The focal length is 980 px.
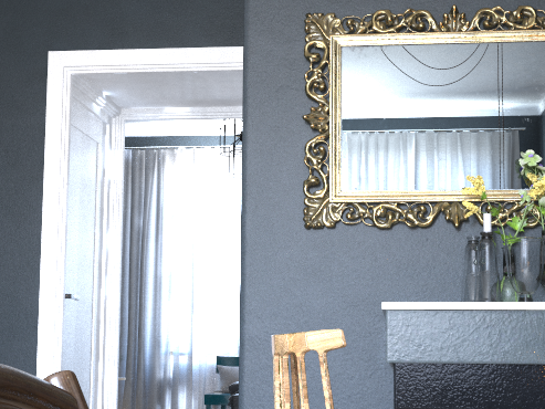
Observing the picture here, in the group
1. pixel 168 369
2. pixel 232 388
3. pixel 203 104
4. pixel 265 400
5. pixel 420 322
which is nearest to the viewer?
pixel 420 322

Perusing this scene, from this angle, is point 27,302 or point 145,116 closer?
point 27,302

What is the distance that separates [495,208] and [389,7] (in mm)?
814

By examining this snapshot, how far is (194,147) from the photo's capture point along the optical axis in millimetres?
9424

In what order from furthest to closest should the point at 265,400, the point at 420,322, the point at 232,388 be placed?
the point at 232,388
the point at 265,400
the point at 420,322

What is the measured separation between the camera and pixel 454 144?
133 inches

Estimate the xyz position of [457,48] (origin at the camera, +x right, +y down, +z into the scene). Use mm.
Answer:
(645, -545, 3429)

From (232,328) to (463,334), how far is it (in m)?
6.49

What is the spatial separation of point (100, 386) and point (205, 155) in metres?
4.20

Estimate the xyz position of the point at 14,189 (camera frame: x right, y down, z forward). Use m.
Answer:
(-1.24, -0.07, 4.78)

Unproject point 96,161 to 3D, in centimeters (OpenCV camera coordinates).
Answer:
(-98, -24, 551)

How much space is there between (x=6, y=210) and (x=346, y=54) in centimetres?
209

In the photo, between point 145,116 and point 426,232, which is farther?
point 145,116

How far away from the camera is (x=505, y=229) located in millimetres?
3333

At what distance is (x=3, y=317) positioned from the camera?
4.69 m

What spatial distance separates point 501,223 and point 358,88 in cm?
69

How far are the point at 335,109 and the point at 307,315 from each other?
72 cm

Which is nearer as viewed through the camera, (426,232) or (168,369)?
(426,232)

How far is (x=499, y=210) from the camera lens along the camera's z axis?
10.7ft

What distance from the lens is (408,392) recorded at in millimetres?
2720

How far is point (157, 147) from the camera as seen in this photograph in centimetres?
947

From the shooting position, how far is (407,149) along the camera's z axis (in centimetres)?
340

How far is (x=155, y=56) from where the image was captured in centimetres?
476
